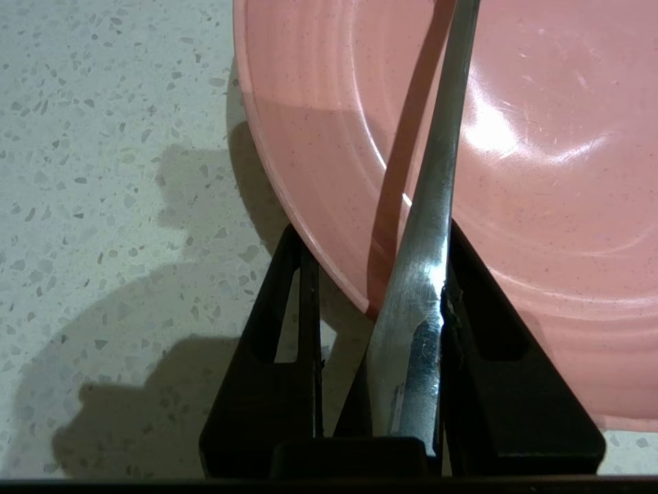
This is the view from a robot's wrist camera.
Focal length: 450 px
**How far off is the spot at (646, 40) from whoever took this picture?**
14.7 centimeters

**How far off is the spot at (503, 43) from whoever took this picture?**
14.7 centimeters

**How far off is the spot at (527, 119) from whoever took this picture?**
14.8 centimeters

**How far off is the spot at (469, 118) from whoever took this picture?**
14.6 centimeters

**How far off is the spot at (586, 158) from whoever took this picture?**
14.4 centimeters

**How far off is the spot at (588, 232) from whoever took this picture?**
13.7 centimeters

